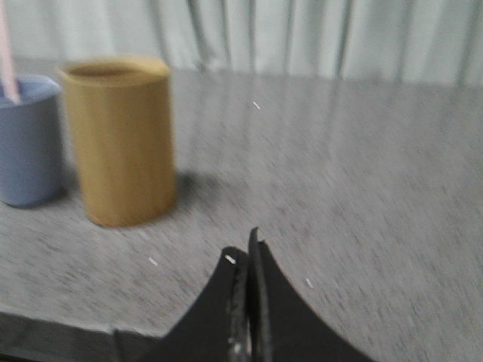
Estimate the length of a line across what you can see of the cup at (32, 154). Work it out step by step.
Real size ≈ 12.3 cm
Opposite edges: (32, 75), (32, 207)
Apparent size = 207 - 75 = 132 px
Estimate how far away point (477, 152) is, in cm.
44.7
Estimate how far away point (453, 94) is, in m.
0.647
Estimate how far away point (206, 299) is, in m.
0.083
